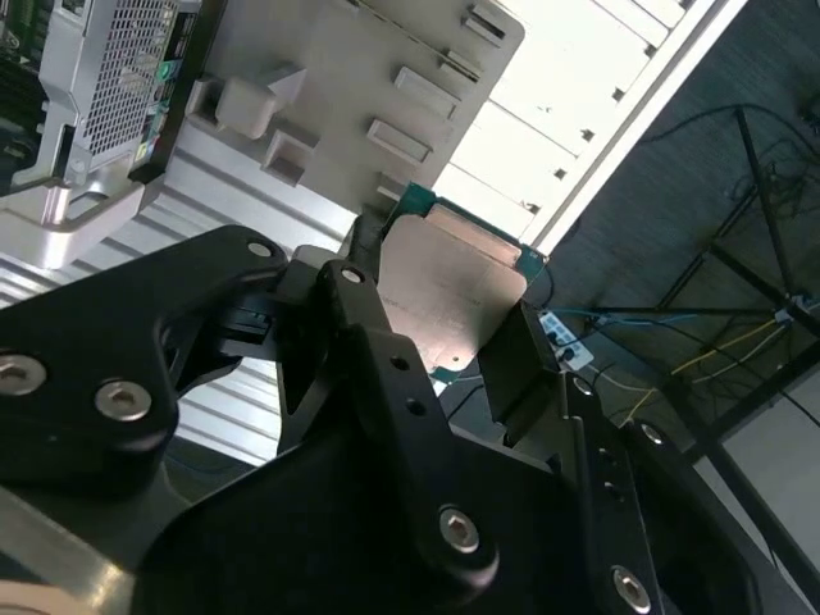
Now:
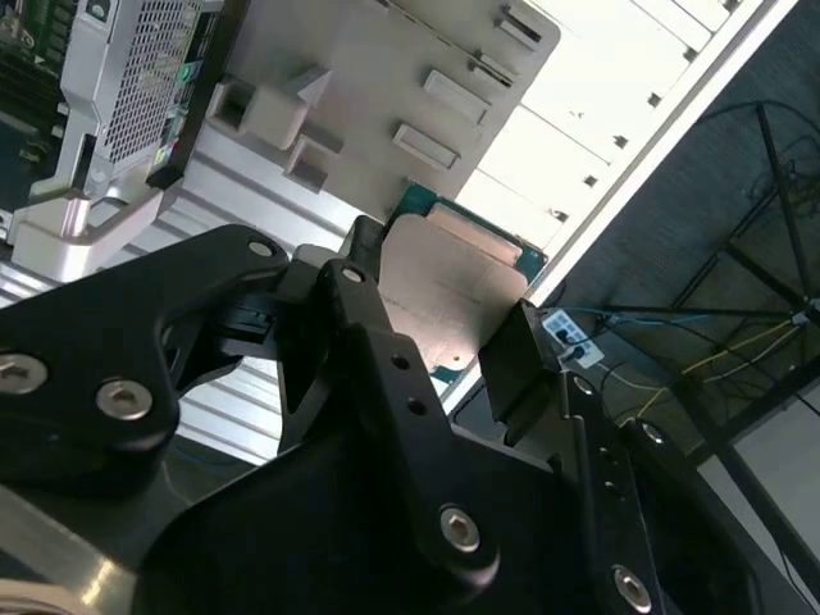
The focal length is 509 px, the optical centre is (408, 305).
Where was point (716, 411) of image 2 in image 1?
[707, 412]
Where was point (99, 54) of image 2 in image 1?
[75, 47]
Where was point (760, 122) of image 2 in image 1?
[740, 125]
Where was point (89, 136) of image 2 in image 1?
[67, 127]
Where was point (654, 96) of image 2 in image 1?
[618, 91]
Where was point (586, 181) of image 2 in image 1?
[556, 174]
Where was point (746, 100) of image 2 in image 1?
[725, 104]
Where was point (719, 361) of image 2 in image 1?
[707, 361]
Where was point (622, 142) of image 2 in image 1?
[588, 136]
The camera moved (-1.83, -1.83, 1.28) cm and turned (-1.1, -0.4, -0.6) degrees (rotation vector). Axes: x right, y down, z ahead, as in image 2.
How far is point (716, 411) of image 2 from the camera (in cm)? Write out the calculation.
In image 1: (707, 412)
Lens distortion: small
With the camera's turn undone = (707, 412) rotated by (1.1, 0.4, 0.6) degrees = (710, 405)
Shift in x = 710 - 716 = -6 px, too small to triangulate
Depth ≈ 166.1 cm
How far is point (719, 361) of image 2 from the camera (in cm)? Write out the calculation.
In image 1: (707, 361)
Lens distortion: small
With the camera's turn undone = (707, 361) rotated by (1.1, 0.4, 0.6) degrees = (711, 354)
Shift in x = 711 - 719 = -8 px, too small to triangulate
Depth ≈ 155.3 cm
